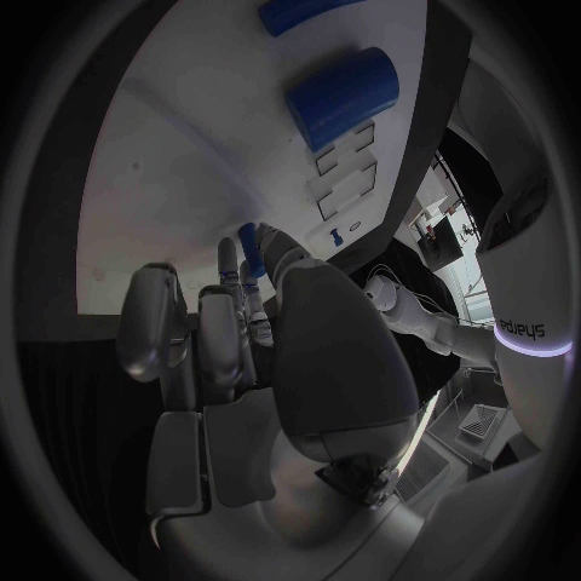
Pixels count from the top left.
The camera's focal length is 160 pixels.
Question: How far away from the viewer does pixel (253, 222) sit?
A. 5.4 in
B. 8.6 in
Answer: A

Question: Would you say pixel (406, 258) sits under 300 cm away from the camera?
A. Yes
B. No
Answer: A

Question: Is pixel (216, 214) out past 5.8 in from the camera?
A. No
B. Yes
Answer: A

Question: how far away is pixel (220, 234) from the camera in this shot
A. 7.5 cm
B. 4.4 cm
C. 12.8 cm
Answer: C

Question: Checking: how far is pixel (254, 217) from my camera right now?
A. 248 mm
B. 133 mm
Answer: B

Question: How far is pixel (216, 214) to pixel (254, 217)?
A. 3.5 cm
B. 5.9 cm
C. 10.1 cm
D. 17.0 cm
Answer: A

